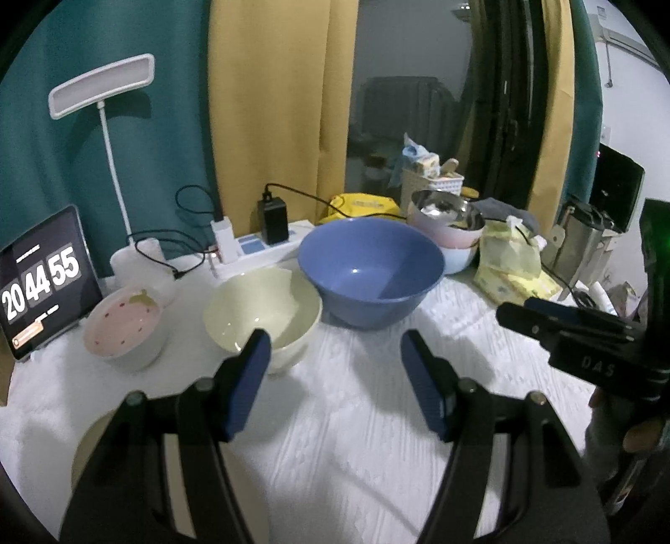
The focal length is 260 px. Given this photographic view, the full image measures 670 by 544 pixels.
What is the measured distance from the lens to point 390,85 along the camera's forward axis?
0.669 m

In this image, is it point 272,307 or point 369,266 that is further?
point 369,266

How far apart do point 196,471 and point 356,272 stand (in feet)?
1.071

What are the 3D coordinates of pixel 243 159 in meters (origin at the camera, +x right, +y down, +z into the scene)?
(-0.136, -0.168, 0.349)

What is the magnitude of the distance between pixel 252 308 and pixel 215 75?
12.55 inches

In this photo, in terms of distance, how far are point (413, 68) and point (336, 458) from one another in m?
1.058

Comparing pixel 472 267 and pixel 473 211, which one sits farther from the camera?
pixel 472 267

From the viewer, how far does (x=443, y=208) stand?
0.371m

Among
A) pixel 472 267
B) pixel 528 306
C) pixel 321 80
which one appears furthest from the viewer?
pixel 472 267

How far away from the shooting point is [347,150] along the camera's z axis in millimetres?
686

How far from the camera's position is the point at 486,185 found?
0.900 meters

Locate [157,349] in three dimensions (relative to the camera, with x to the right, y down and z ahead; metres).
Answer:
(-0.202, 0.091, 0.236)

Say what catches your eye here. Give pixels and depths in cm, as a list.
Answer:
- blue bowl [371,272]: 35.8 cm

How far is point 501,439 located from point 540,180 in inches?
38.66

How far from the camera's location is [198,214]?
390mm

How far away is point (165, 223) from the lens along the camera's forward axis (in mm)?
359

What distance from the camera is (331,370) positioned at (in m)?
0.256

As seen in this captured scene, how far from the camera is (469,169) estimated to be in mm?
1014
